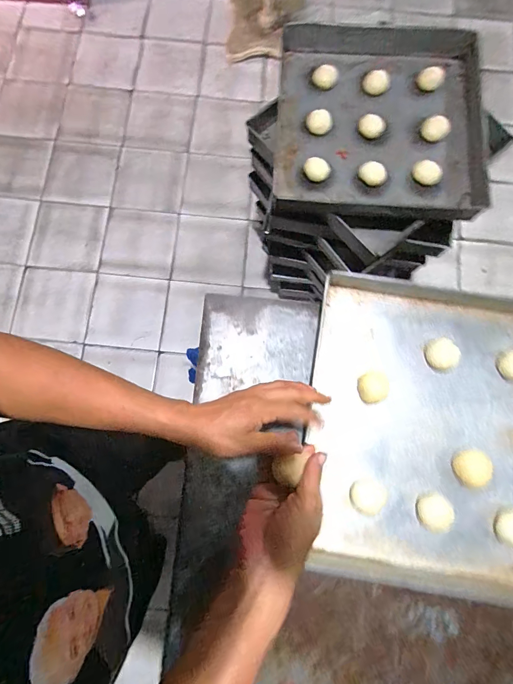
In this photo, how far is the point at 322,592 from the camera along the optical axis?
54.8 centimetres

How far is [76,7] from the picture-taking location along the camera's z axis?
5.363ft

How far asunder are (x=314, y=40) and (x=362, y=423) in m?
0.903

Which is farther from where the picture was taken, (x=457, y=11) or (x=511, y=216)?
(x=457, y=11)

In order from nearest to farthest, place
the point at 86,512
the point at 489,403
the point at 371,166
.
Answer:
the point at 86,512
the point at 489,403
the point at 371,166

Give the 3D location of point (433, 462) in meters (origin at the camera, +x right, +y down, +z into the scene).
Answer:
(0.303, 0.206, 0.586)

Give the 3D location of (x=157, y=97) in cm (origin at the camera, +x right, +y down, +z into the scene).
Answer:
(-45.7, -113.0, 158.9)

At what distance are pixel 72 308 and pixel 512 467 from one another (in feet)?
4.891

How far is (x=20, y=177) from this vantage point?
59.17 inches

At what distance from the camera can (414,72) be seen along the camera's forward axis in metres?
0.853

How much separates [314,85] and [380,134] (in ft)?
0.668

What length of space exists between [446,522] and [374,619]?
19.1 cm

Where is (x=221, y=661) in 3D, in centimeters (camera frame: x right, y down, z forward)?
(-2.9, 26.9, 28.9)

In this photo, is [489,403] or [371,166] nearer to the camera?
[489,403]

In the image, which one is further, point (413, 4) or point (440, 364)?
point (413, 4)

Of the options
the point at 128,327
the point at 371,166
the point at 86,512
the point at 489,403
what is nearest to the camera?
the point at 86,512

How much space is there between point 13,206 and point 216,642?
174.7 centimetres

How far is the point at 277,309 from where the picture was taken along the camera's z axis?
0.635 meters

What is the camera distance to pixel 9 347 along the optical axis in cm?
34.1

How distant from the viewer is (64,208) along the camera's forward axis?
1.462 meters

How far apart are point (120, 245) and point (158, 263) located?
17.5 cm

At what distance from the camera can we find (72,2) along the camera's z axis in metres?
1.631

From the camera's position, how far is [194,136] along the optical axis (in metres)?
1.517
